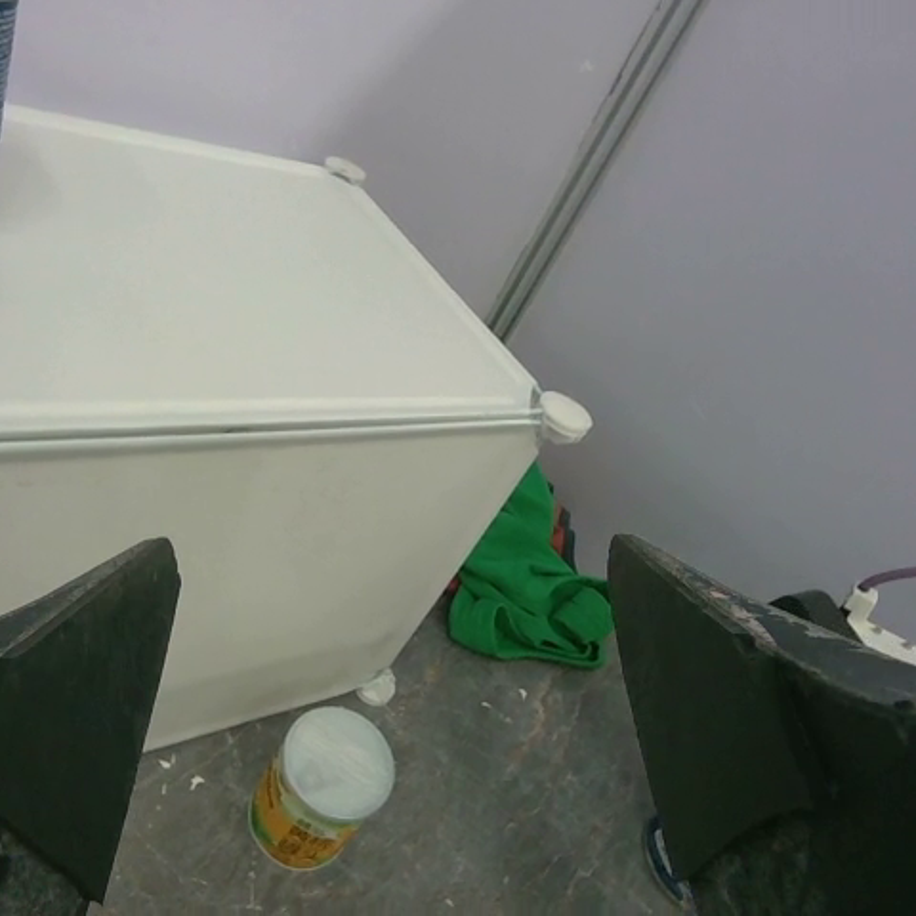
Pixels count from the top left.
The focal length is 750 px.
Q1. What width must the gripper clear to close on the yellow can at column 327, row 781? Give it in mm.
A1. Roughly 66 millimeters.

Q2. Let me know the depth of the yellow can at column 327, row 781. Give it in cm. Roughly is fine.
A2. 46 centimeters.

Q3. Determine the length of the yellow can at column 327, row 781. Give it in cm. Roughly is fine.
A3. Roughly 11 centimeters at its longest.

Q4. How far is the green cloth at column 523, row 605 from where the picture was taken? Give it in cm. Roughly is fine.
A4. The green cloth at column 523, row 605 sits about 72 centimeters away.

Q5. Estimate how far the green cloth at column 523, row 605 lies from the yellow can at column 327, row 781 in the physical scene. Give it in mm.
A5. Somewhere around 308 millimeters.

